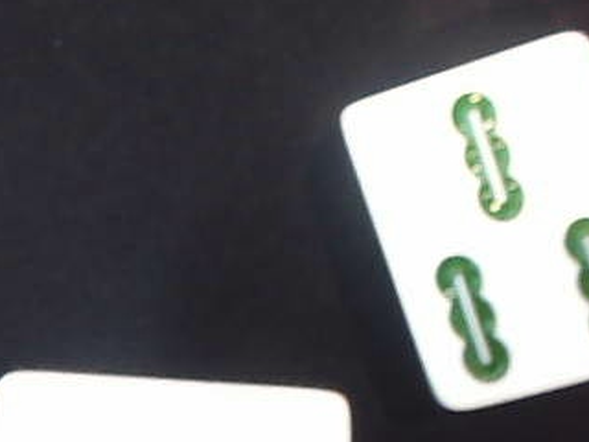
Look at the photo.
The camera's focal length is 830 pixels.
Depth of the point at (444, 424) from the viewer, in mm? 135mm.
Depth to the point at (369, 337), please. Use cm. 13.4cm.
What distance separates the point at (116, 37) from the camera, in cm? 13.1cm.
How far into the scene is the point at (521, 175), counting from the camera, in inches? 4.2in.
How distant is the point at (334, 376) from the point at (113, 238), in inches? 1.7in.
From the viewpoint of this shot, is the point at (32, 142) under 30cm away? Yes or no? Yes.
